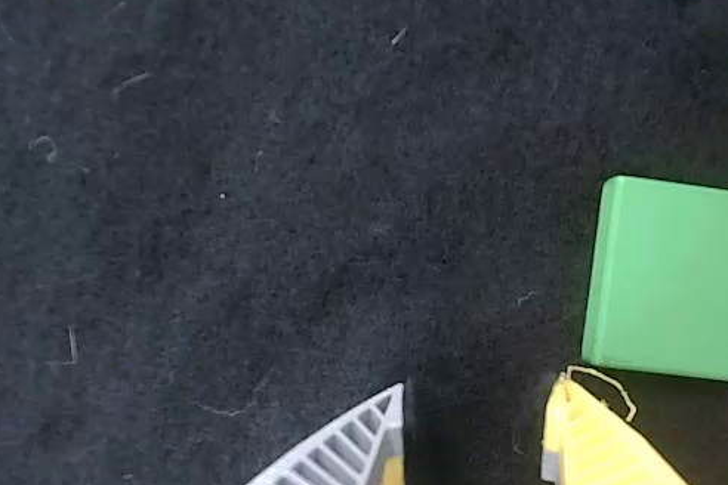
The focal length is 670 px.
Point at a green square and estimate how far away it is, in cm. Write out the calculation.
Location: (690, 277)
Endpoints: (676, 373), (701, 188)
Apparent size = √((701 - 676)² + (373 - 188)²) = 187 px
True size ≈ 3.4 cm
Distance = focal length · true size / apparent size = 670 · 3.4 / 187 = 12.2 cm
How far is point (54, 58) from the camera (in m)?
0.122
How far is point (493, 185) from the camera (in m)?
0.126
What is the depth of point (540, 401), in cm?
12.9
